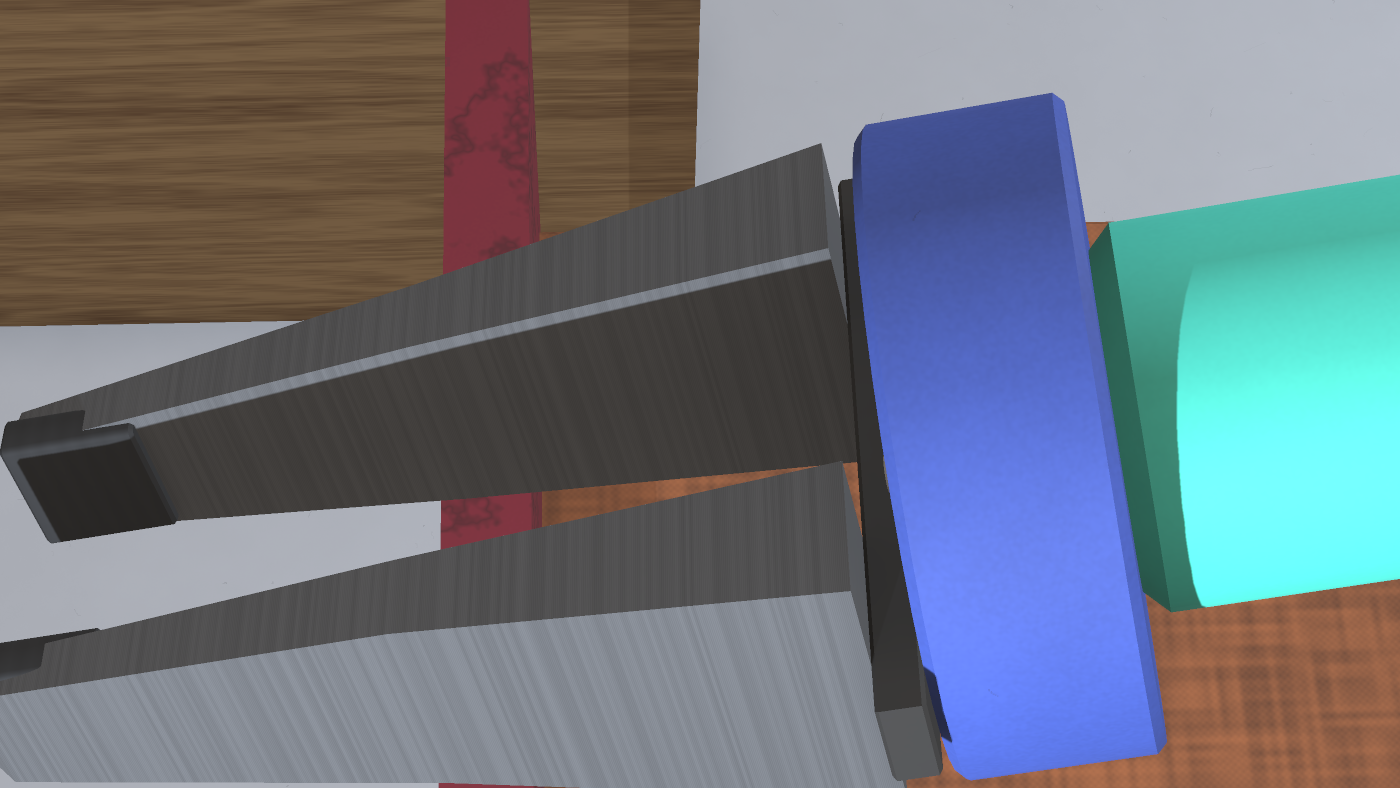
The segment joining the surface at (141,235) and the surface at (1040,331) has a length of 142.6 cm.
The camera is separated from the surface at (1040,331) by 34.3 cm.
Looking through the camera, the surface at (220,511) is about 41.7 cm away.
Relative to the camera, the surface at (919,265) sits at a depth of 34.9 cm.
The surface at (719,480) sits 80.7 cm from the camera.
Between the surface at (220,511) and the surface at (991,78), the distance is 152.7 cm.
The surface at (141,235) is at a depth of 172.2 cm.
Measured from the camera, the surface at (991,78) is 190.9 cm away.
